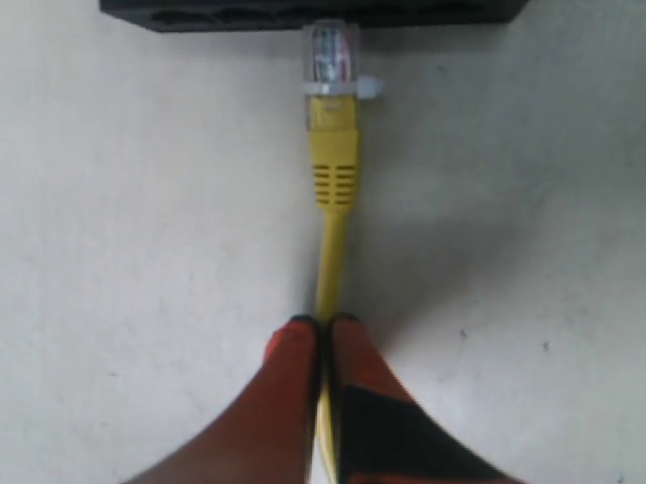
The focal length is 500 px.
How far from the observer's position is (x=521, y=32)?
10.9 centimetres

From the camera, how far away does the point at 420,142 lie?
0.383 ft

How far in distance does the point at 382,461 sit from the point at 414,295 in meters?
0.062

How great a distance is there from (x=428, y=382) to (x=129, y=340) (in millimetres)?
83

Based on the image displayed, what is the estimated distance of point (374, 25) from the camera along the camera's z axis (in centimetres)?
11.2

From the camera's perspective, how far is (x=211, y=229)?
0.433 feet

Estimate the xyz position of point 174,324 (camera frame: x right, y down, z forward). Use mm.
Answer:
(-41, 29, 139)

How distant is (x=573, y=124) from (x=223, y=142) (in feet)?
0.270

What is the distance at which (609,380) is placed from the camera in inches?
4.56

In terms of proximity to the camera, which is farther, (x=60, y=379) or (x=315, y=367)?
(x=60, y=379)

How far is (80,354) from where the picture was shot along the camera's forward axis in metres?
0.147

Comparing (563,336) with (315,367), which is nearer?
(315,367)

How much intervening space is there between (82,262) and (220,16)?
80 mm

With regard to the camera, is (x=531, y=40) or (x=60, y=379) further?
(x=60, y=379)

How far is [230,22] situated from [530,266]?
8.9 centimetres

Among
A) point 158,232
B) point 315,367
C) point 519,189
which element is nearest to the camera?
point 315,367

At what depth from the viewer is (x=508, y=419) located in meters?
0.122

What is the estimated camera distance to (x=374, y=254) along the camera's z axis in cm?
12.3

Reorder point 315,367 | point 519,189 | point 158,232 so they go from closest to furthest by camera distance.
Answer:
point 315,367 → point 519,189 → point 158,232

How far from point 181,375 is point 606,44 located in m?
0.133

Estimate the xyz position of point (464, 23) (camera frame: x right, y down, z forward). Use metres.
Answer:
(0.032, -0.043, 0.111)

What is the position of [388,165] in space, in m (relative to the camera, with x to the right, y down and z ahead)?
(0.016, -0.013, 0.119)

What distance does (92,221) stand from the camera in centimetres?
14.0
